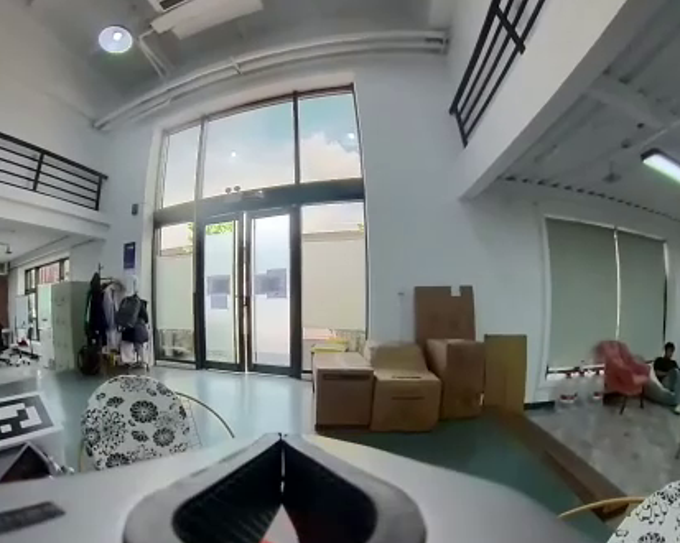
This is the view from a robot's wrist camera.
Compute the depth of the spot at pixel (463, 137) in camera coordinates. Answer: 295.9cm
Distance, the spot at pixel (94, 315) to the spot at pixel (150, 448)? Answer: 316.6cm
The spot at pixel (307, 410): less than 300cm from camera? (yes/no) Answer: yes
